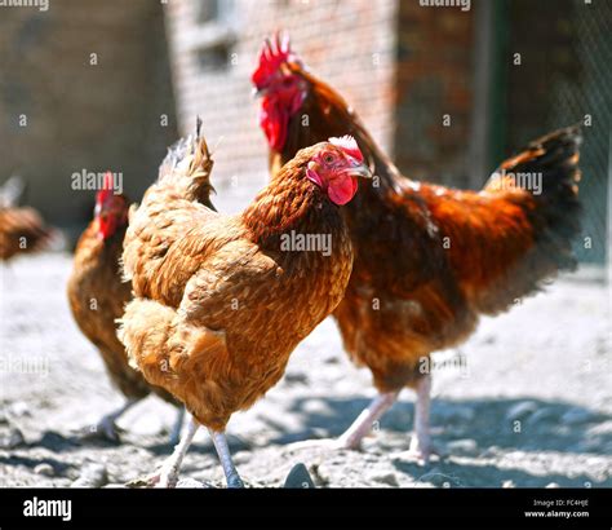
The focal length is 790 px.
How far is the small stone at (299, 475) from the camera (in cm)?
345.4
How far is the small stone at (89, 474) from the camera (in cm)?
366.6
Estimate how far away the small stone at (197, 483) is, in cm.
323.8
